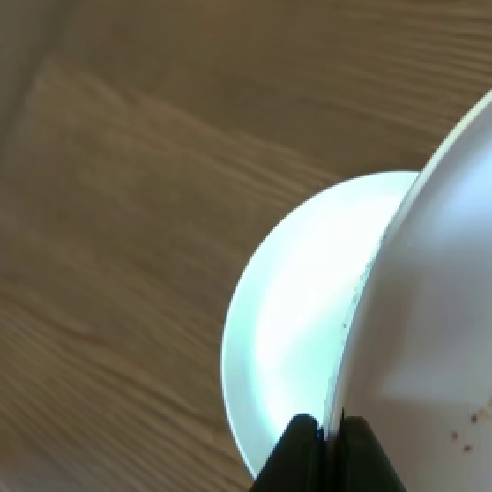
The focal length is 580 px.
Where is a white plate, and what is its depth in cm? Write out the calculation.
Pixel: (297, 286)
Opposite edges: (241, 453), (345, 182)
Span in pixels = √((345 - 241)² + (453 - 182)²) = 290 px
Real span ≈ 15.4 cm
Depth = focal length × real span / span in pixels = 580 × 15.4 / 290 = 30.8 cm
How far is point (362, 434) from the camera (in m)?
0.084
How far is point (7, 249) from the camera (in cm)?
44.0
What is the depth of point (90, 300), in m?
0.392
